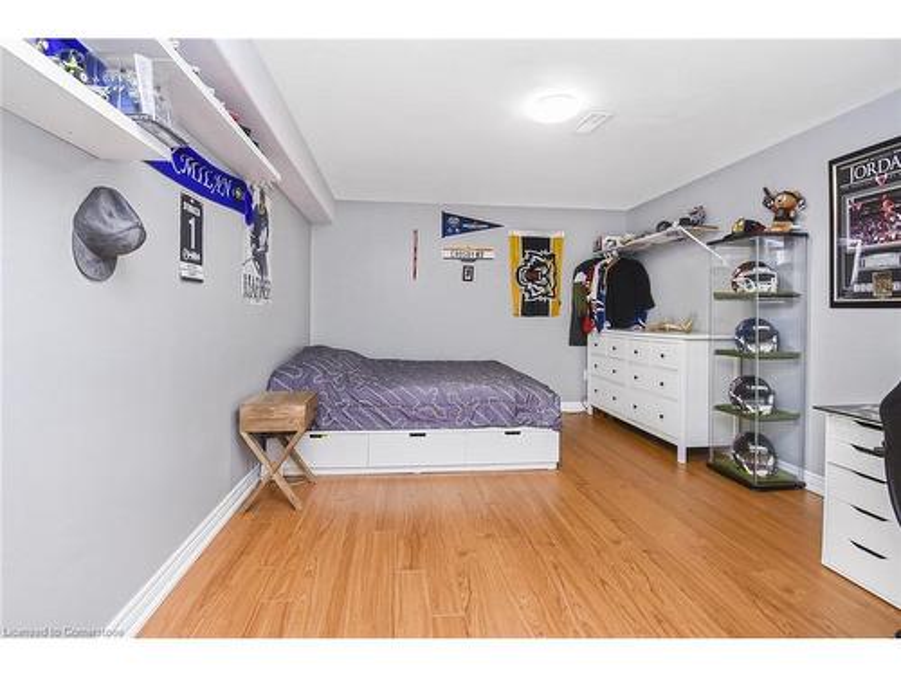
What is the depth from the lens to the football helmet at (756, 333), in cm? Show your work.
Opposite edges: (733, 336), (779, 336)
Actual size parallel to the image plane ≈ 30.5 cm
Size in pixels = 779 - 733 = 46 px
Focal length ≈ 460 px
Distance from the camera = focal length * actual size / size in pixels = 460 * 30.5 / 46 = 305.0 cm
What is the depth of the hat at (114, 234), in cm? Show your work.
Opposite edges: (132, 206), (74, 264)
Actual size parallel to the image plane ≈ 23.7 cm
Size in pixels = sqrt((132 - 74)^2 + (264 - 206)^2) = 82 px
Distance from the camera = focal length * actual size / size in pixels = 460 * 23.7 / 82 = 133.0 cm
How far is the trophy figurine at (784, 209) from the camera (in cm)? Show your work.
Opposite edges: (784, 190), (784, 232)
Actual size parallel to the image plane ≈ 27.3 cm
Size in pixels = 232 - 190 = 42 px
Distance from the camera = focal length * actual size / size in pixels = 460 * 27.3 / 42 = 299.0 cm
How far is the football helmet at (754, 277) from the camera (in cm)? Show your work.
Opposite edges: (730, 279), (778, 279)
Actual size parallel to the image plane ≈ 31.6 cm
Size in pixels = 778 - 730 = 48 px
Distance from the camera = focal length * actual size / size in pixels = 460 * 31.6 / 48 = 302.8 cm
